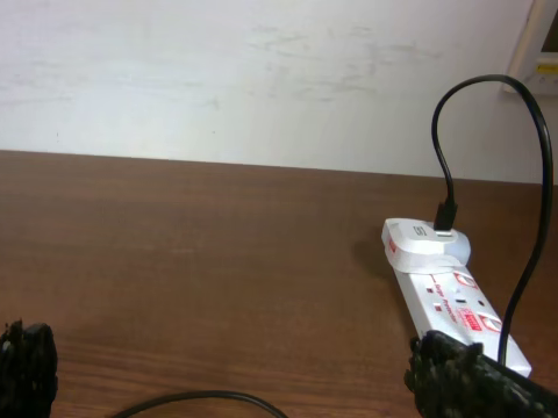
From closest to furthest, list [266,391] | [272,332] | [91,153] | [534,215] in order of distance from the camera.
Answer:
[266,391] < [272,332] < [534,215] < [91,153]

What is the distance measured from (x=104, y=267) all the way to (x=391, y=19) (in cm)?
48.5

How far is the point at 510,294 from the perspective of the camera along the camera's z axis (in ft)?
1.30

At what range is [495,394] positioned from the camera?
7.2cm

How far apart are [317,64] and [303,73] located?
0.076ft

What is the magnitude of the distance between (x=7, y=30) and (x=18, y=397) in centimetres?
64.0

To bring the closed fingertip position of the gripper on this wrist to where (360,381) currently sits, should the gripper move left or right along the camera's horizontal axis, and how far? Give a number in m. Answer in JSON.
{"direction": "right", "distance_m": 0.070}

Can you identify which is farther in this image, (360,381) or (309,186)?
(309,186)

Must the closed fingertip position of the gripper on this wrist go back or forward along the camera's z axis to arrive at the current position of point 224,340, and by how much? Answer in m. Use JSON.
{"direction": "forward", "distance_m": 0.212}

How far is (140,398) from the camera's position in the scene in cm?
25.3

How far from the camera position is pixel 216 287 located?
0.36 meters

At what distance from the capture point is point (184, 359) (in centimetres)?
28.6

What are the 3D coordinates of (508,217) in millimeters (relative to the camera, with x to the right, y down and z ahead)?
(307, 12, 540)

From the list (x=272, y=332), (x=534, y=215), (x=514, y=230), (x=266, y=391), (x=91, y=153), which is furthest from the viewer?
(x=91, y=153)

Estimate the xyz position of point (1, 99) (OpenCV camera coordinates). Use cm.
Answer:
(-45.0, -17.9, 56.5)

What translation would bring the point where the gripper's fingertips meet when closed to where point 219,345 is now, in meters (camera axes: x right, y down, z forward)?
(-0.038, 0.076, 0.207)

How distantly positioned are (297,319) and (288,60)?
0.38 metres

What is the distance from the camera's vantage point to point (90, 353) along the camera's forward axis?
0.28 meters

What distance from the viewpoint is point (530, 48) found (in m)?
0.54

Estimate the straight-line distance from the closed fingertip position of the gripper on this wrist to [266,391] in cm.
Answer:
20.1

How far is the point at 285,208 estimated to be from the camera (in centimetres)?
50.9

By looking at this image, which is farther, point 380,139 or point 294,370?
point 380,139

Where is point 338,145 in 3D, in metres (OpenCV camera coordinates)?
(0.094, -0.101, 0.615)

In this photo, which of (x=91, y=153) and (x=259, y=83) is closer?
(x=259, y=83)

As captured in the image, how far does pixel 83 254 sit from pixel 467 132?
1.869 feet

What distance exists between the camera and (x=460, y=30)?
53.7cm

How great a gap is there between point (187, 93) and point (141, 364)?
41.8 cm
